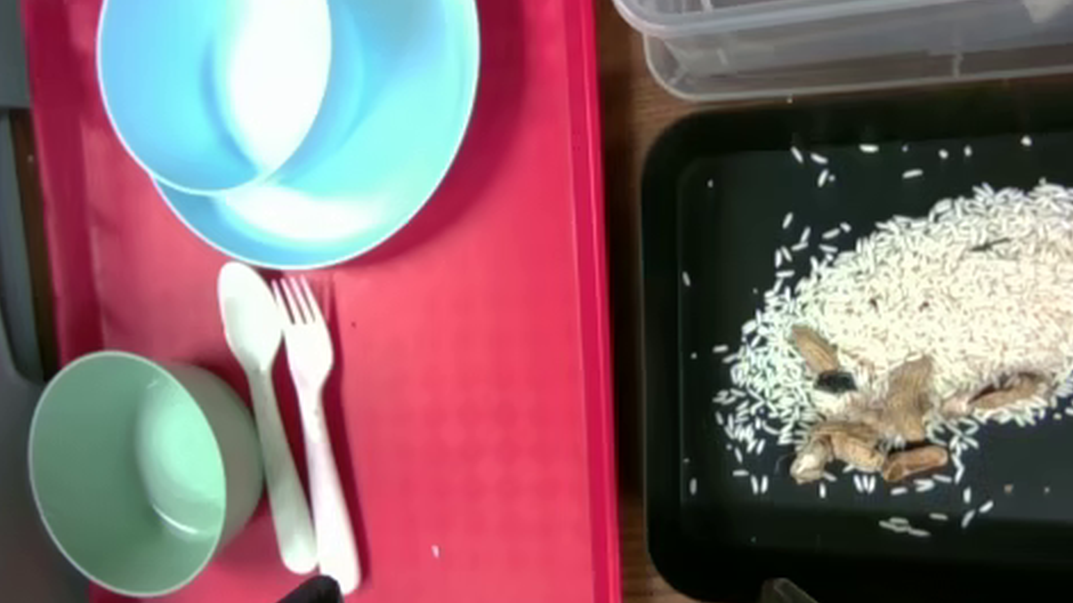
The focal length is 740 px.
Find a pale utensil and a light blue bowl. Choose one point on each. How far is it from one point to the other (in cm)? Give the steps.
Pale utensil: pixel (309, 339), depth ≈ 36.0 cm
Light blue bowl: pixel (304, 220), depth ≈ 35.4 cm
Difference in the image plane ≈ 5.7 cm
Depth difference = 36.0 - 35.4 = 0.6 cm
Straight-line distance = sqrt(difference in the image plane^2 + depth difference^2) = sqrt(5.7^2 + 0.6^2) = 5.7 cm
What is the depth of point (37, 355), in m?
0.402
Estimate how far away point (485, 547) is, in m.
0.351
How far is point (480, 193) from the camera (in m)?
0.334
